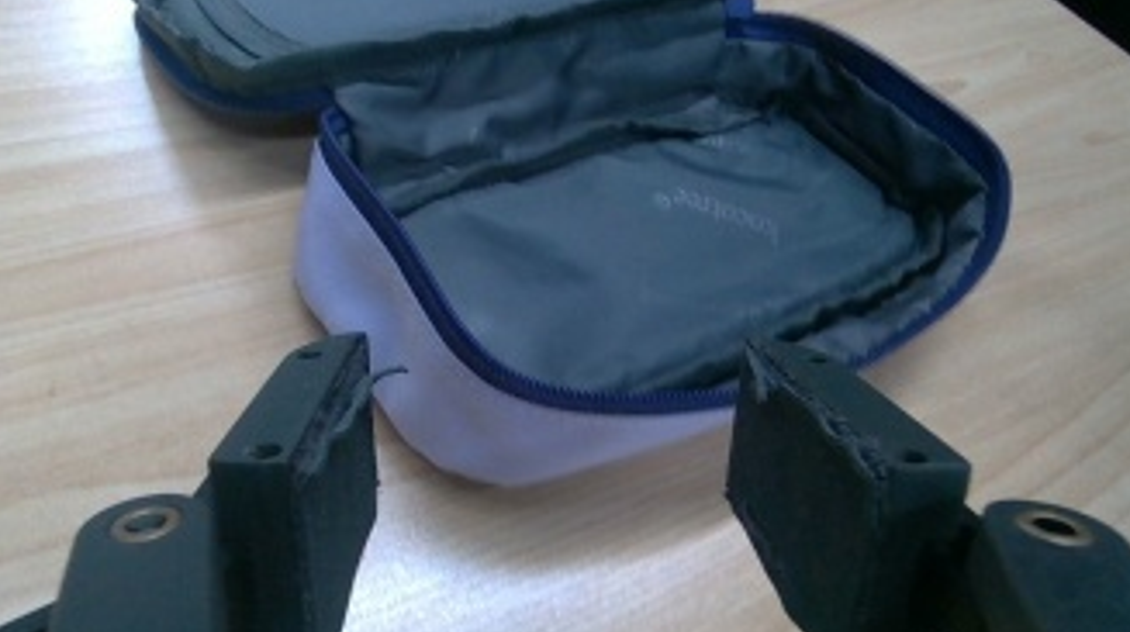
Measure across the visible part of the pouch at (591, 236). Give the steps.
True size ≈ 20.3 cm
Opposite edges: (302, 236), (1000, 236)
Apparent size = 1000 - 302 = 698 px
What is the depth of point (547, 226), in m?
0.228
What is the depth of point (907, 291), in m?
0.237
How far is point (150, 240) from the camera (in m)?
0.204
